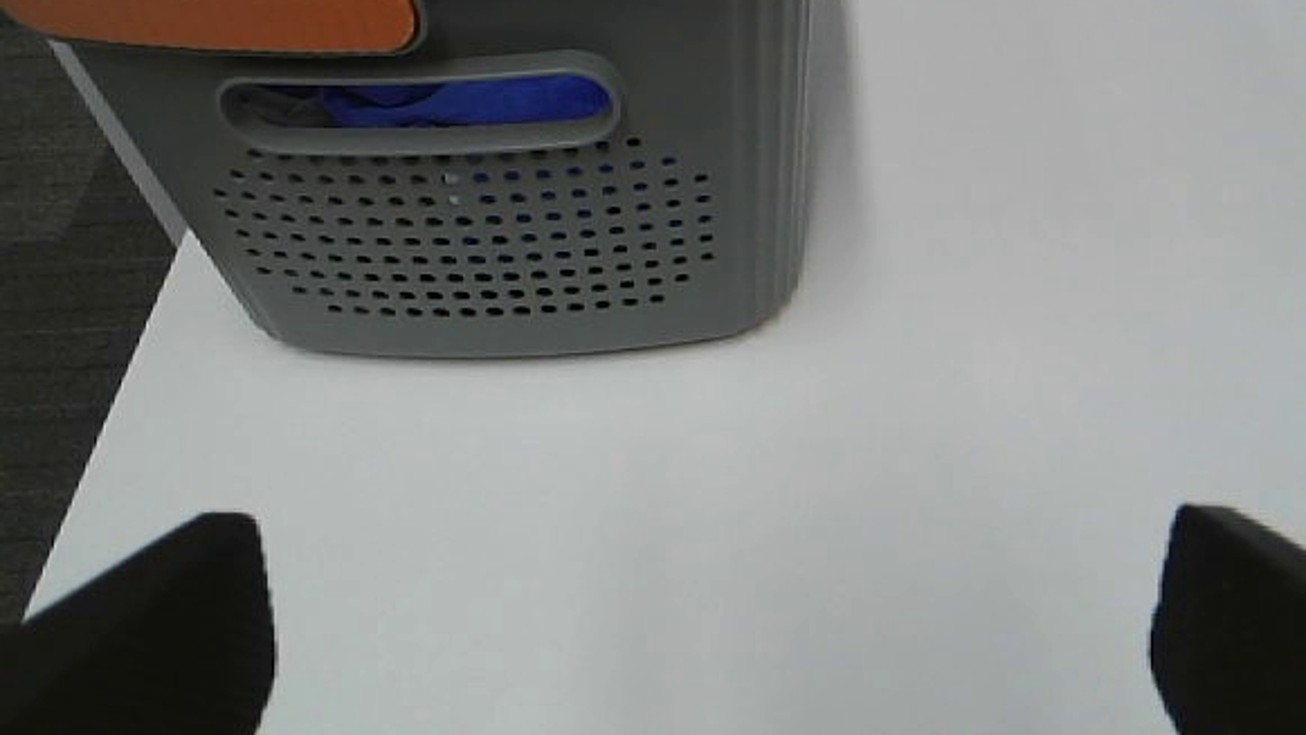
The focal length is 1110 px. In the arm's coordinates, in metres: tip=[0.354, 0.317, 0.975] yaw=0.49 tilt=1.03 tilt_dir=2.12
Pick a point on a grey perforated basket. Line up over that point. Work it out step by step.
Grey perforated basket: at (515, 232)
Going straight down, the gripper lands: below the picture
Error right in the picture ≈ -0.080 m
Error up in the picture ≈ 0.206 m
Picture right, in the arm's axes = (cos(yaw), sin(yaw)) = (cos(0.49), sin(0.49)) = (0.882, 0.471)
Picture up, in the arm's axes = (-sin(yaw), cos(yaw)) = (-0.471, 0.882)
Move = error right · picture right + error up · picture up = -0.080 · (0.882, 0.471) + 0.206 · (-0.471, 0.882) = (-0.168, 0.144) m
Goal = tip + move = (0.354, 0.317) + (-0.168, 0.144) = (0.186, 0.461) m
Distance to move = √((-0.168)² + 0.144²) = 0.221 m
Lined up already (within 0.02 m)? 0.221 ≥ 0.02, so no
